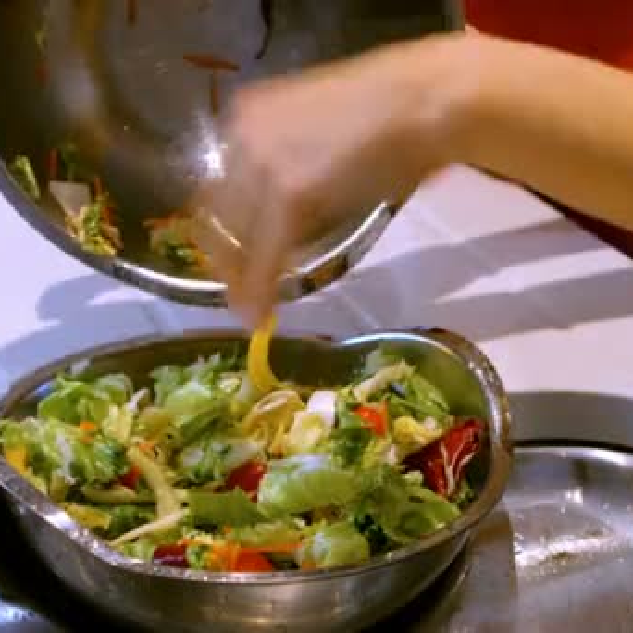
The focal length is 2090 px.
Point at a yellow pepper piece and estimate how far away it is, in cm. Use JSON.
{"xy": [261, 358], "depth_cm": 109.1}
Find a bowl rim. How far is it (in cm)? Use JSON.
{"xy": [287, 576], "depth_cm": 94.1}
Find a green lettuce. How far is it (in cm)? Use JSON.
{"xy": [65, 450], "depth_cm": 101.8}
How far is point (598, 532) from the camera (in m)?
1.10
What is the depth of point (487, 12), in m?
1.50
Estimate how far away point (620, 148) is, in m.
0.93
